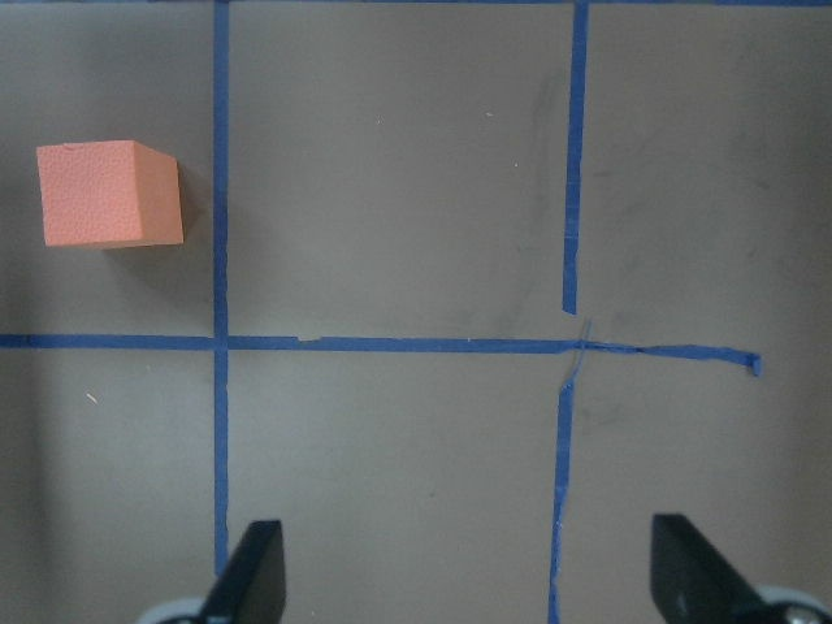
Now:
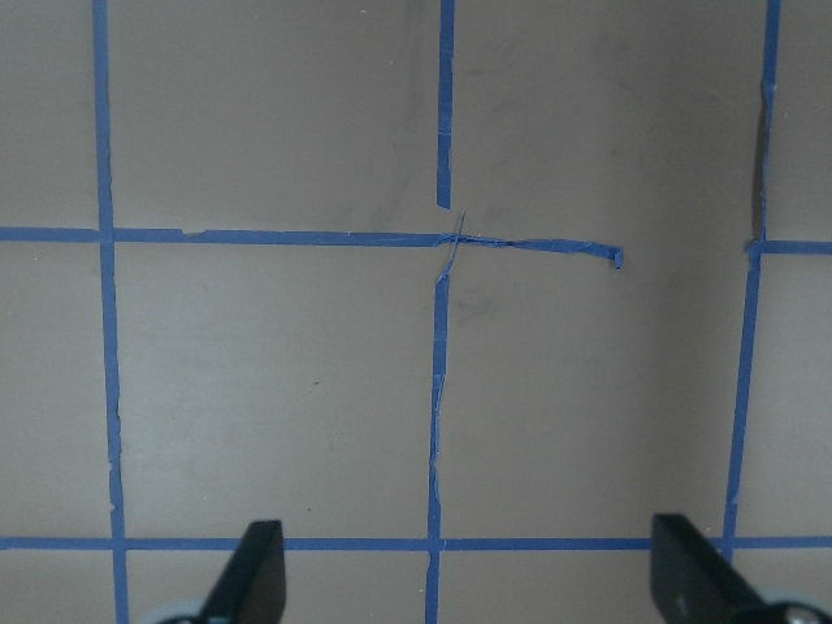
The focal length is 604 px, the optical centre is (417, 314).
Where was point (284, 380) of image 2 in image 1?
[398, 491]
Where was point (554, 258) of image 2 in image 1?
[686, 365]
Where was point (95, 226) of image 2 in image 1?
[210, 334]
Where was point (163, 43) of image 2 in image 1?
[283, 149]
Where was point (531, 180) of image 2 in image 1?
[662, 283]
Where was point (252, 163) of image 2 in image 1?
[371, 268]
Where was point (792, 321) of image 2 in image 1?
out of view
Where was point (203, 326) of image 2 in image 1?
[316, 435]
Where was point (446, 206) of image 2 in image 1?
[572, 311]
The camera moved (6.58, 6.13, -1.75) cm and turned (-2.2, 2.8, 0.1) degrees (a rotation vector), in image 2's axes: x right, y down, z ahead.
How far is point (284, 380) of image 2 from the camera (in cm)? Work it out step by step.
Match in image 1: (398, 491)
Lens distortion: small
With the camera's turn undone = (398, 491) rotated by (2.2, -2.8, -0.1) degrees = (369, 467)
Disparity in y = 467 - 380 = 87 px
Pixels from centre = 467 - 314 = 153 px
Depth = (focal length * move down - pixels from centre * move ahead) / disparity = (604 * 6.13 - 153 * (-1.75)) / 87 = (3702.52 - (-267.75)) / 87 = 3970.27 / 87 = 45.6 cm
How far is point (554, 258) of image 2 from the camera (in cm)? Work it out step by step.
Match in image 1: (686, 365)
Lens distortion: small
With the camera's turn undone = (686, 365) rotated by (2.2, -2.8, -0.1) degrees = (651, 340)
Disparity in x = 651 - 554 = 97 px
Pixels from centre = 651 - 417 = 234 px
Depth = (focal length * move right - pixels from centre * move ahead) / disparity = (604 * 6.58 - 234 * (-1.75)) / 97 = (3974.32 - (-409.5)) / 97 = 4383.82 / 97 = 45.2 cm
